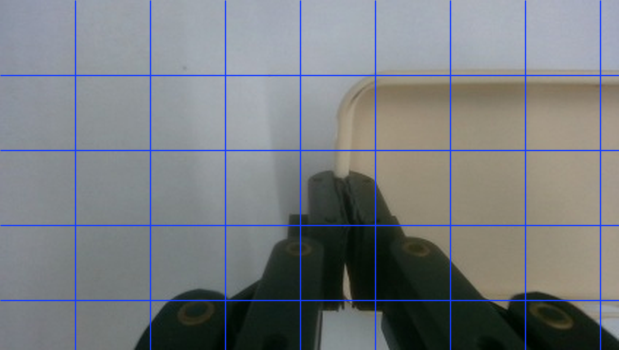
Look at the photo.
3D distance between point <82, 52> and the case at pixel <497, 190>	16.7 cm
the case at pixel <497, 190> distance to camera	9.7 cm
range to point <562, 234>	10.0 cm
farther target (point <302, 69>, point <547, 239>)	point <302, 69>
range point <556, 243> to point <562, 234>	0.4 cm
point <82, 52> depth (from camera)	13.2 cm
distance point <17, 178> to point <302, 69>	12.6 cm
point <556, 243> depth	10.1 cm
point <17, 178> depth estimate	12.4 cm
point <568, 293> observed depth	10.7 cm
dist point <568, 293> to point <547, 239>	2.3 cm
